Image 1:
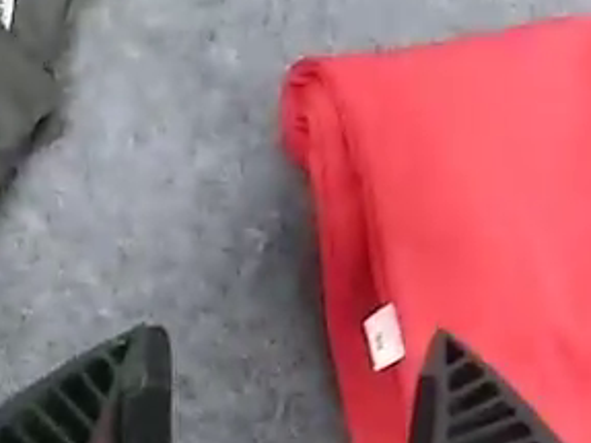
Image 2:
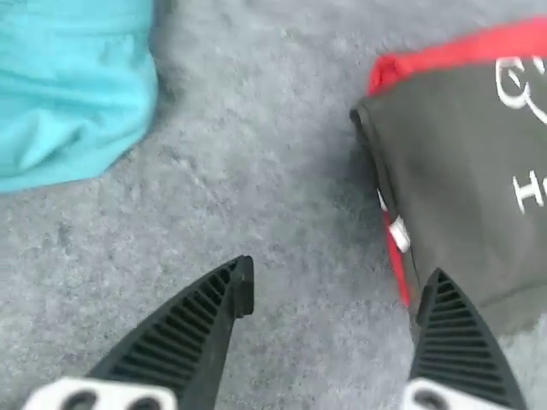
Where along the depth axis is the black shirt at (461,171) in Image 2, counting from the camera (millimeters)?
It's about 226 mm away.
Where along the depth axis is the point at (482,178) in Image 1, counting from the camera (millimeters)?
288 mm or so.
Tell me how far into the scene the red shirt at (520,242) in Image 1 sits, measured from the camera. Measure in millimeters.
It's roughly 288 mm from the lens.
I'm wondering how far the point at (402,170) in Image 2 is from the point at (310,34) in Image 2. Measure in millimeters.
Just about 109 mm.
